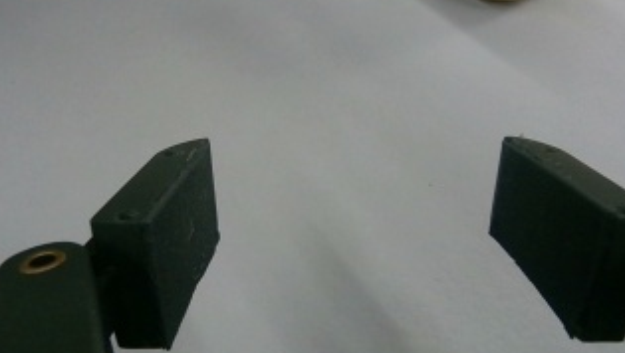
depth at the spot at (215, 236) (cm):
10.4
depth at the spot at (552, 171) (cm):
8.5
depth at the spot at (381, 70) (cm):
22.4
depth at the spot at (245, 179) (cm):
18.4
